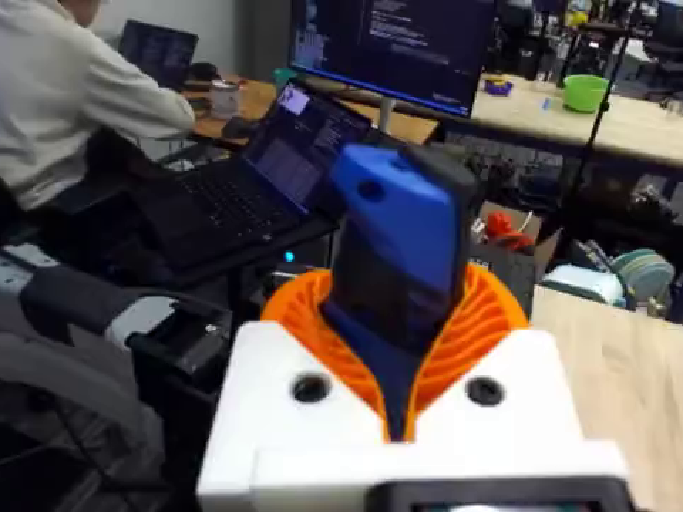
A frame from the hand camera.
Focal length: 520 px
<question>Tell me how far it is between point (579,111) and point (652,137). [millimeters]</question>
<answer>approx 325 mm</answer>
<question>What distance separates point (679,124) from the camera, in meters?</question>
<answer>I'd estimate 2.143 m.</answer>
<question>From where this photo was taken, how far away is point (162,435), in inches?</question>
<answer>It's 16.5 in away.</answer>
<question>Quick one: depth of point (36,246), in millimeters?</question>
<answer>Depth: 482 mm.</answer>
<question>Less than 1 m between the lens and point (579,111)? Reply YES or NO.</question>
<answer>NO</answer>
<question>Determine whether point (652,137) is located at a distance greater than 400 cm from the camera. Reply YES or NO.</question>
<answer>NO</answer>
